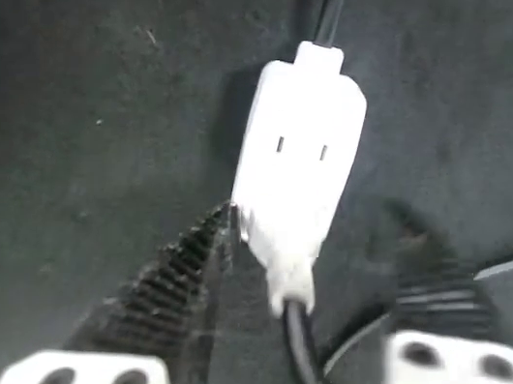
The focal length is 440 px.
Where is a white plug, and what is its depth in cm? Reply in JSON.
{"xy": [308, 110], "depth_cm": 11.7}
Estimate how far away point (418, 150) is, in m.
0.142
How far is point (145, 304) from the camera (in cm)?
9.0
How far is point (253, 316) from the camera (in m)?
0.171
